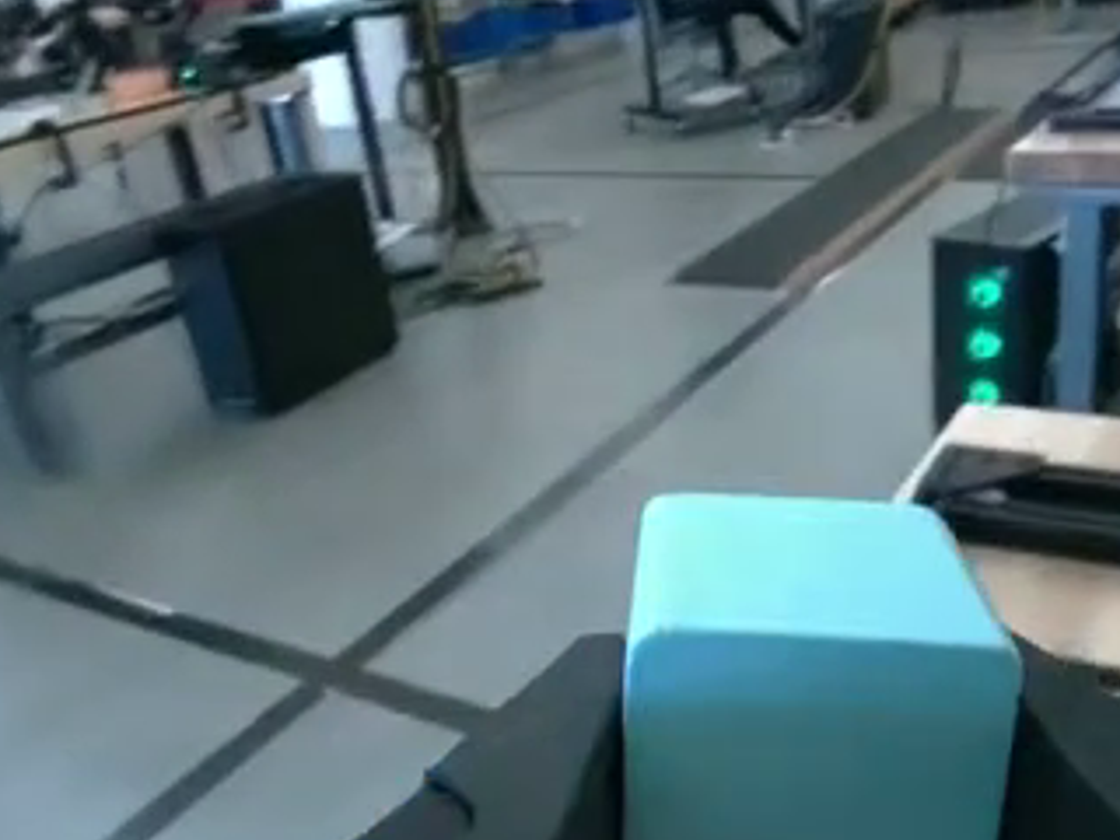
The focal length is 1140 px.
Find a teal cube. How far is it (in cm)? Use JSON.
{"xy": [806, 722], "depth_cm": 8.5}
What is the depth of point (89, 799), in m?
1.88
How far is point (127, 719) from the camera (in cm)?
207.9
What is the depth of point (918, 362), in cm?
315.2
